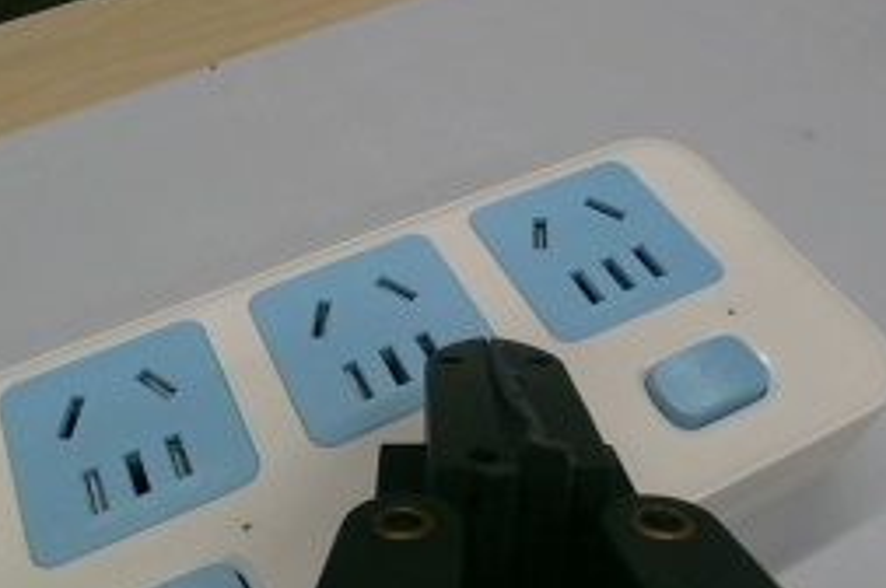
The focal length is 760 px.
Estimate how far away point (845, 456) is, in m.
0.14
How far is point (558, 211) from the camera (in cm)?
13.7
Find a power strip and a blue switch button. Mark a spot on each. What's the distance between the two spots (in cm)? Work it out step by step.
Power strip: at (110, 491), depth ≈ 11.0 cm
Blue switch button: at (709, 376), depth ≈ 11.6 cm
Offset in the image plane ≈ 9.1 cm
Depth offset = 11.6 − 11.0 = 0.6 cm
Total distance = √(offset in the image plane² + depth offset²) = √(9.1² + 0.6²) = 9.1 cm
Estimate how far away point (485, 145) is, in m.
0.19
